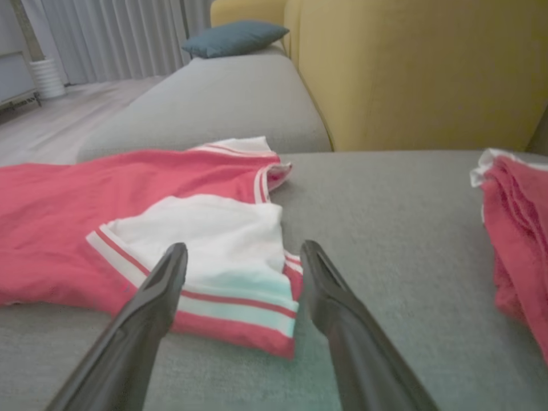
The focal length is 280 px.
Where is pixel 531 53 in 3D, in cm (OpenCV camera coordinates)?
(35.9, -21.2, 43.1)

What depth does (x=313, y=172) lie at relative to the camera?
327mm

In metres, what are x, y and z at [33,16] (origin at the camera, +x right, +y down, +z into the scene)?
(-2.639, -2.115, 2.853)

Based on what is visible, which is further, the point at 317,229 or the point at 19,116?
the point at 19,116

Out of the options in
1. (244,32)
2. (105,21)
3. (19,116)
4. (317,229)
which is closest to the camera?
(317,229)

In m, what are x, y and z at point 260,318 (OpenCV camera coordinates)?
(-0.007, 0.059, 0.143)

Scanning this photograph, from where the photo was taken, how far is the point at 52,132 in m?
1.804

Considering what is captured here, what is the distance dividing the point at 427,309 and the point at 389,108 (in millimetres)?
384

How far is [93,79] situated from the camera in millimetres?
3448

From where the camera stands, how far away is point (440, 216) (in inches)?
9.93

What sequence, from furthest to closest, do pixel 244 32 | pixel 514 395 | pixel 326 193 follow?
pixel 244 32 > pixel 326 193 > pixel 514 395

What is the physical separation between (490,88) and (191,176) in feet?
1.500

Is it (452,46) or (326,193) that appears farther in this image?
(452,46)

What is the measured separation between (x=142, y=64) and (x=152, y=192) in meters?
3.848

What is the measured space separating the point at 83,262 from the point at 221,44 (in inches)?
61.23

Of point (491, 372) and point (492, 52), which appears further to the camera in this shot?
point (492, 52)

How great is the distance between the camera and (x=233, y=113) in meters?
0.615

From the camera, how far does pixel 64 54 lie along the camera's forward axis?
3.271 m

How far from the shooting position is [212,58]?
146.9 cm

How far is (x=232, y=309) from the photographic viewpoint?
14.7 cm

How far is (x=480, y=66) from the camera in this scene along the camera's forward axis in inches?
17.25

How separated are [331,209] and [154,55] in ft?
12.691

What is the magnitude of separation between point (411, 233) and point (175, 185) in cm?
22.4
